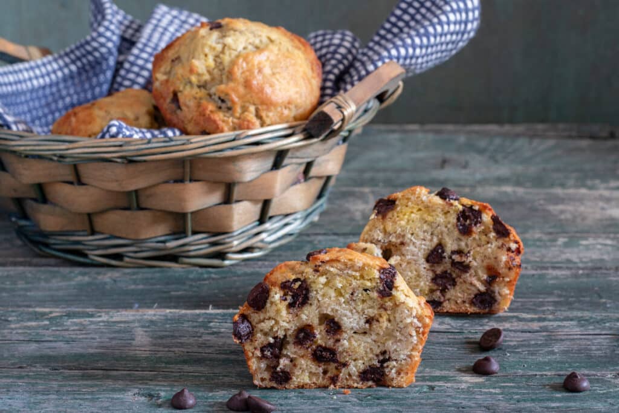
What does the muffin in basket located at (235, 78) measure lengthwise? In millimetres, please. 75
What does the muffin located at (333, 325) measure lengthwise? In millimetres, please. 75
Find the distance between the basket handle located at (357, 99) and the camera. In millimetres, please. 468
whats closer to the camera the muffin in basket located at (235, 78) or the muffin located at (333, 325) muffin
